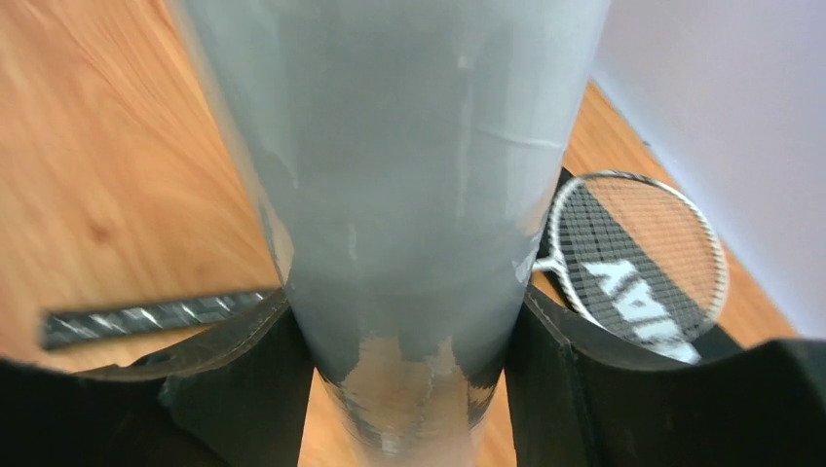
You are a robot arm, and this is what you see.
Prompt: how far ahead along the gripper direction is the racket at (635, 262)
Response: 190 millimetres.

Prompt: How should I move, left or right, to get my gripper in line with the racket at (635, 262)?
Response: Right.

